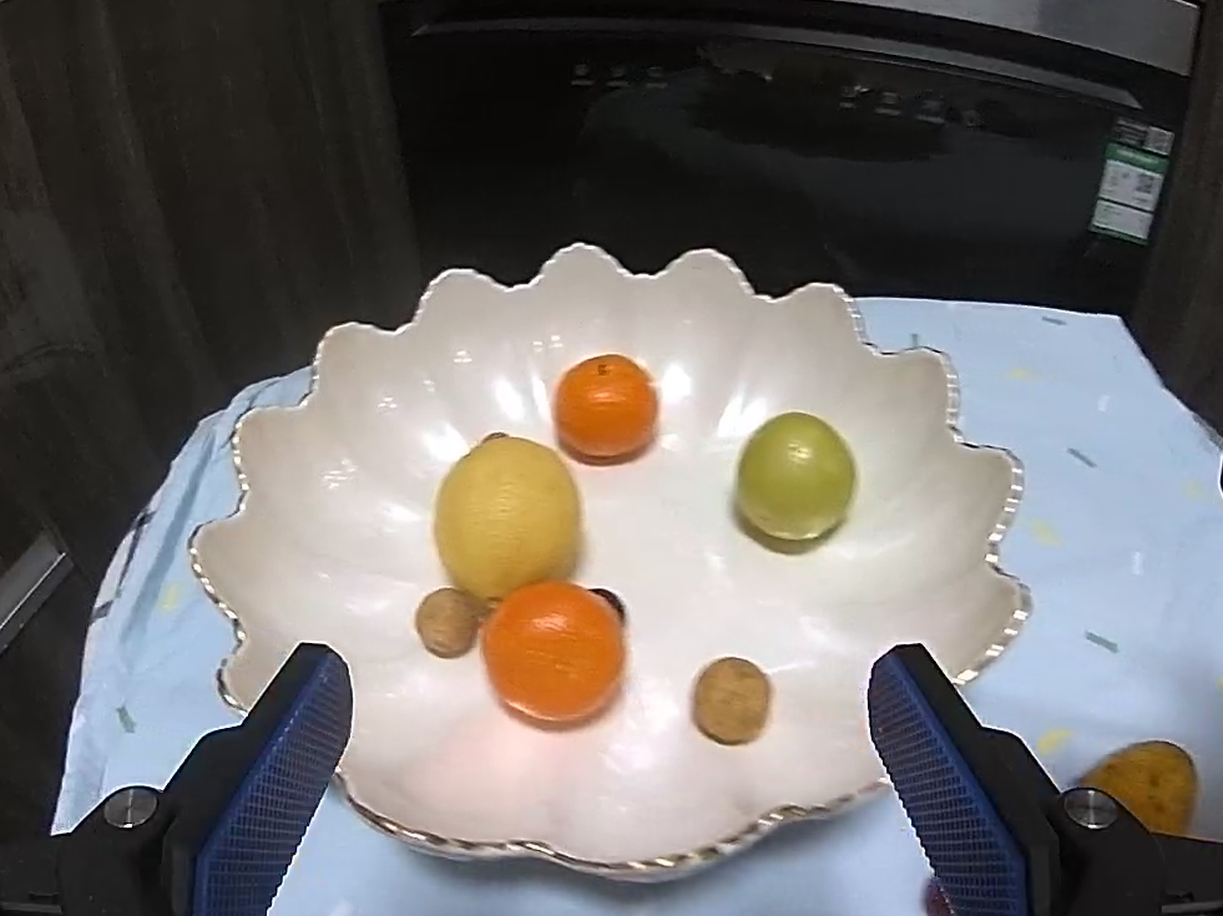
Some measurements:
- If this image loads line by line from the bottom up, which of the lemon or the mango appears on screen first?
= the mango
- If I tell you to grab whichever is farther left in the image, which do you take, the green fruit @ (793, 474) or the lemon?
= the lemon
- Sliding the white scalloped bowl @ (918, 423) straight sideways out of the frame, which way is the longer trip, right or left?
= left
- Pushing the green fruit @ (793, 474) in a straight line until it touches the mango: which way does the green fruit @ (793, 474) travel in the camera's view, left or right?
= right
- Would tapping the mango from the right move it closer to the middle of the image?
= yes
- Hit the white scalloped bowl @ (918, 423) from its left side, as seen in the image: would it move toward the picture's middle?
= no
